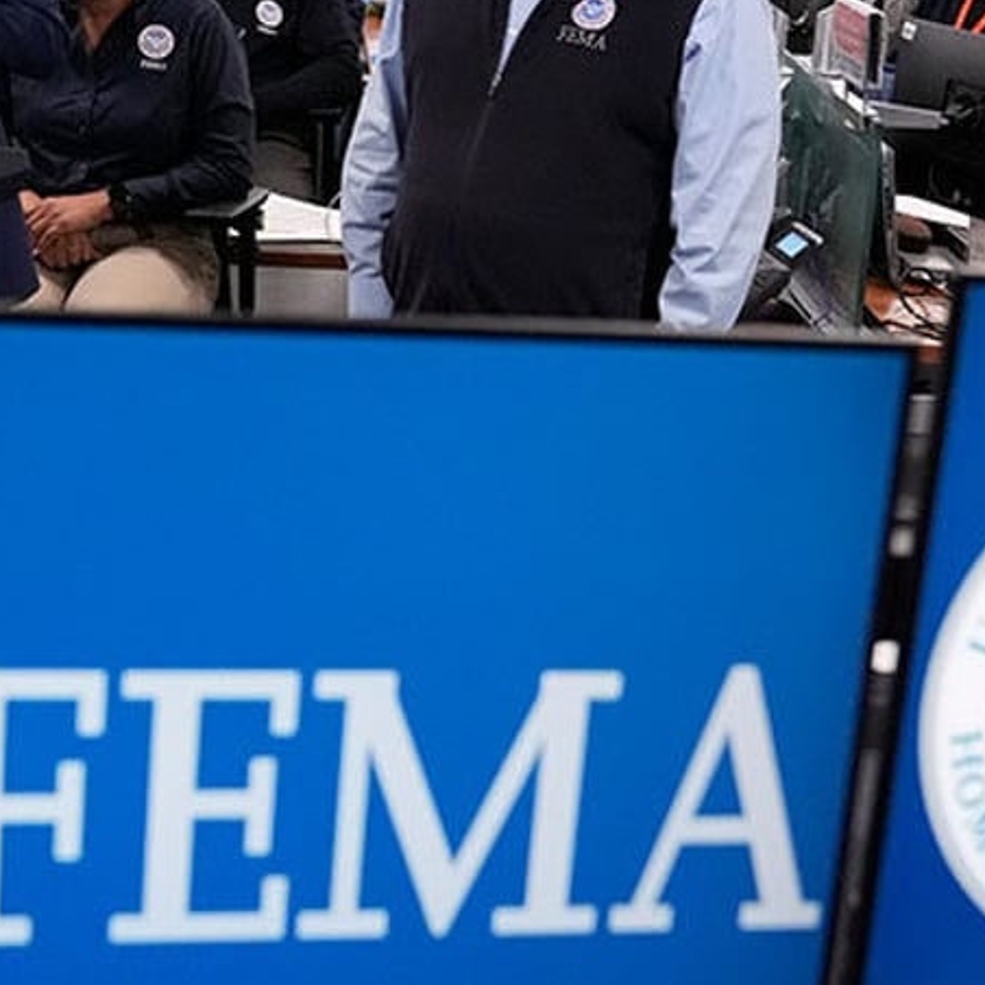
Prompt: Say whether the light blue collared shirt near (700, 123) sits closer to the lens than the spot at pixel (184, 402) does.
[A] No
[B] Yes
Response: A

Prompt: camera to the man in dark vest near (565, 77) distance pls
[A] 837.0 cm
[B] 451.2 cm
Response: B

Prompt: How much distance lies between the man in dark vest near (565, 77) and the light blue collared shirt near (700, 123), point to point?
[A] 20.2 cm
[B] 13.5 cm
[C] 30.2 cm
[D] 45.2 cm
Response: A

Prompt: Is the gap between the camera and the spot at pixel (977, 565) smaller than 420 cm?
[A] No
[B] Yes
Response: B

